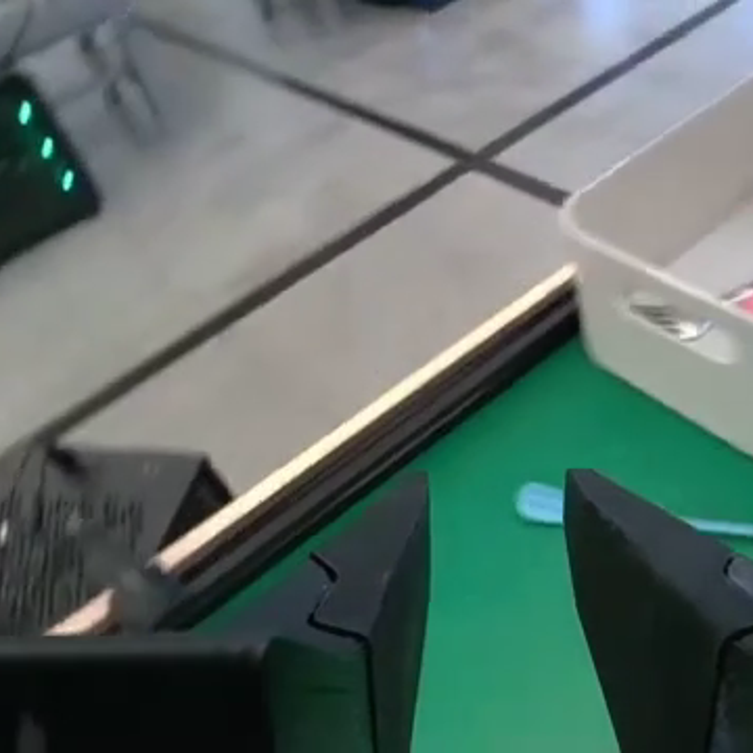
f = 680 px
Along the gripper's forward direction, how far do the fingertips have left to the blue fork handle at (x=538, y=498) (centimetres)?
16.3 cm along the approach axis.
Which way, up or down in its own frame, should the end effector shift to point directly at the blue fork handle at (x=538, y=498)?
It's down in the gripper's frame.
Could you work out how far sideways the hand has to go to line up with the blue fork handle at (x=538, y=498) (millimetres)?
Best guess: 34 mm right.
